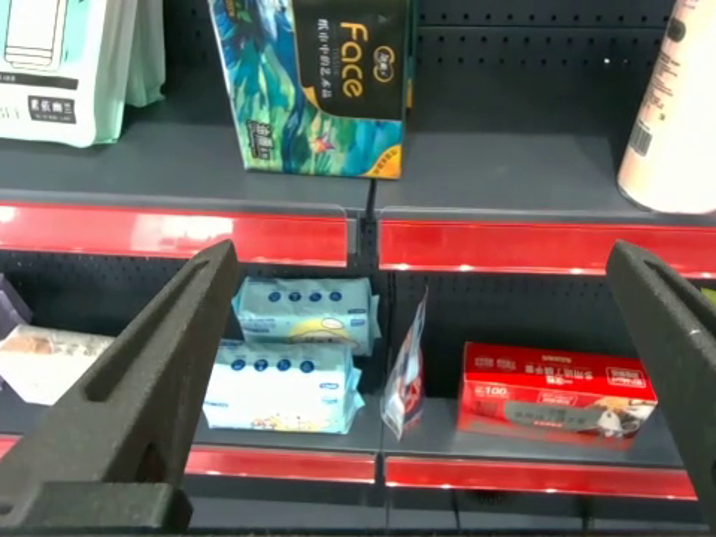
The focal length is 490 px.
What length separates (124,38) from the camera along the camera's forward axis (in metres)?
0.492

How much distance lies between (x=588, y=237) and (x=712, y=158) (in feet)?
0.327

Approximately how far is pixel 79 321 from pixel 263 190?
62.1cm

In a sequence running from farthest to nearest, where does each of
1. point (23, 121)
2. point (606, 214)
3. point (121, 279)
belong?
1. point (121, 279)
2. point (23, 121)
3. point (606, 214)

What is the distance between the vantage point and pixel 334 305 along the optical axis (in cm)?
71.8

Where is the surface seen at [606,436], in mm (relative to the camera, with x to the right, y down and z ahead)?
(331, 224, 634)

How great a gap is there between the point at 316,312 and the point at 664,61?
51.0cm

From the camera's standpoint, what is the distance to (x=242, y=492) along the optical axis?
0.872m

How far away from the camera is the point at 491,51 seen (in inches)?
22.81

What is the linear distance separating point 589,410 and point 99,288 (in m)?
0.767

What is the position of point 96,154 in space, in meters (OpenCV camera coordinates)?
(-0.238, -0.104, 0.467)

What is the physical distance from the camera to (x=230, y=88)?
15.26 inches

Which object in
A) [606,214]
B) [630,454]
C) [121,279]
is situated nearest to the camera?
[606,214]

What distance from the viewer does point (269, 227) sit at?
397 mm

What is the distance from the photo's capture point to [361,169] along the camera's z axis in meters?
0.424

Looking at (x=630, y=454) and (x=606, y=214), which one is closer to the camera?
(x=606, y=214)

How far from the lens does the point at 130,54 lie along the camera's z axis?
1.674 feet

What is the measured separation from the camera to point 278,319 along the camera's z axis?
71.3 centimetres

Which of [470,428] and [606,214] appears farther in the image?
[470,428]

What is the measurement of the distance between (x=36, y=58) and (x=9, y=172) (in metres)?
0.113

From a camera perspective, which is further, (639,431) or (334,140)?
(639,431)

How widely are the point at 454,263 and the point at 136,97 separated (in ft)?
1.246

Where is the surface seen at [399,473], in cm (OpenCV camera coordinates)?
(5.7, 28.1, 66.8)
